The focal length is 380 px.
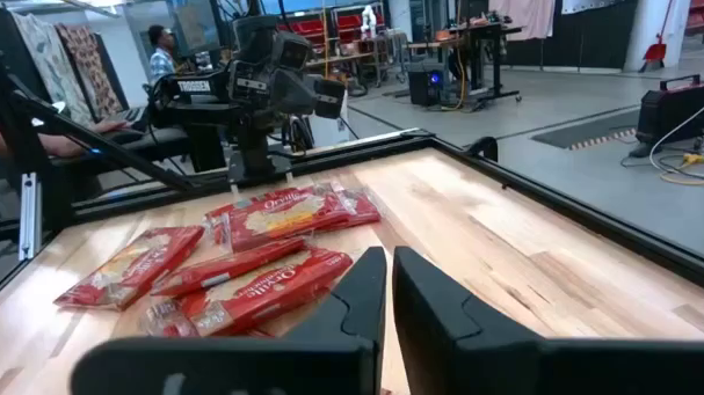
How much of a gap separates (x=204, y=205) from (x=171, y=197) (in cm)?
9.2

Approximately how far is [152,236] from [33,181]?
31.7 centimetres

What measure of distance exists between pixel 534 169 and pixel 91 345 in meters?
3.250

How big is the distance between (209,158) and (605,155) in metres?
3.268

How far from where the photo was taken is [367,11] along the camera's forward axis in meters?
5.103

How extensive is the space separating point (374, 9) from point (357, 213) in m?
5.292

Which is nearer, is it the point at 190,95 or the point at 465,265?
the point at 465,265

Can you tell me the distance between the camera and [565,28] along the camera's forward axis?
5279 millimetres

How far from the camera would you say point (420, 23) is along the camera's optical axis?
5.191 meters

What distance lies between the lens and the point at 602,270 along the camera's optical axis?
35.8cm

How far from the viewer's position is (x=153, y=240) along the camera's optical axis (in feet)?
1.727

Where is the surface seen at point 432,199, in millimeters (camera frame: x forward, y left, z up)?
(571, -121, -4)

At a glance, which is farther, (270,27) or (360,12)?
(360,12)

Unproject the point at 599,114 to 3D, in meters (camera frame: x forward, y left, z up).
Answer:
(4.041, -2.672, 0.903)

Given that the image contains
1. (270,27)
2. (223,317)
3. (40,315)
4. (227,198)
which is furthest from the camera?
(227,198)

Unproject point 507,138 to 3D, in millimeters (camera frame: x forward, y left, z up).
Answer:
(3905, -1617, 615)

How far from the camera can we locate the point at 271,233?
0.488 meters

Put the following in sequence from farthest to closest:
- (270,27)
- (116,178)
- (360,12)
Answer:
(360,12)
(116,178)
(270,27)

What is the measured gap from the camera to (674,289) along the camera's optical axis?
0.320 metres

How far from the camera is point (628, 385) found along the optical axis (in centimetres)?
3.5

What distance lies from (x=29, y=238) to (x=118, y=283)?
283mm

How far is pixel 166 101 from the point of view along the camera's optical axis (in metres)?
0.716

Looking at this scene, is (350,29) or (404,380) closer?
(404,380)
